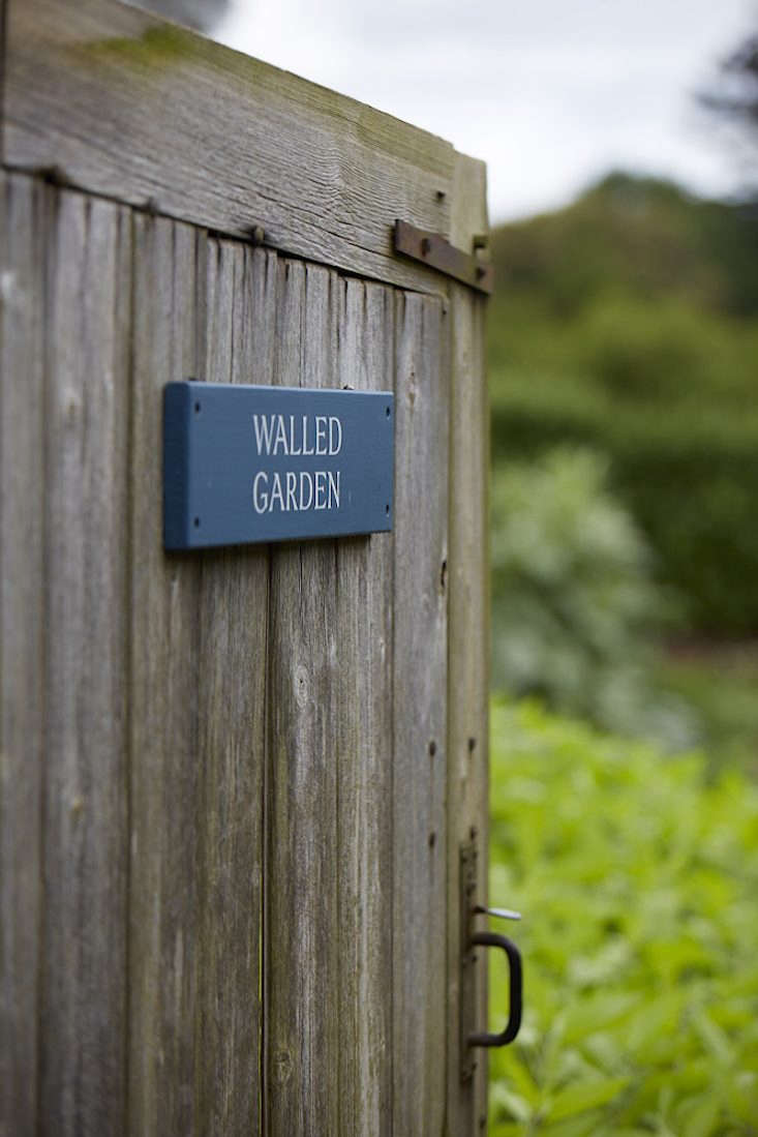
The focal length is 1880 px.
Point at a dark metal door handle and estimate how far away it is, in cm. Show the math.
Location: (513, 989)
Endpoints: (503, 936), (504, 1045)
Span in pixels = sqrt((504 - 503)^2 + (1045 - 936)^2) = 109 px
True span: about 10.7 cm
Distance from the camera = focal length * true span / span in pixels = 1880 * 10.7 / 109 = 184.6 cm
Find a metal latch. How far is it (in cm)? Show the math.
Location: (470, 965)
Endpoints: (472, 1075), (474, 831)
Span in pixels = sqrt((474 - 472)^2 + (1075 - 831)^2) = 244 px
True span: about 24.1 cm
Distance from the camera = focal length * true span / span in pixels = 1880 * 24.1 / 244 = 185.7 cm
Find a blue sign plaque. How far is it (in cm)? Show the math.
Location: (275, 462)
Endpoints: (163, 468), (393, 458)
Span in pixels = sqrt((393 - 163)^2 + (468 - 458)^2) = 230 px
True span: about 18.4 cm
Distance from the camera = focal length * true span / span in pixels = 1880 * 18.4 / 230 = 150.4 cm
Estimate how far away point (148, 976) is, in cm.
143.7
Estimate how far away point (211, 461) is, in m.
1.437
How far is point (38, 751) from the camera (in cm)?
133.4
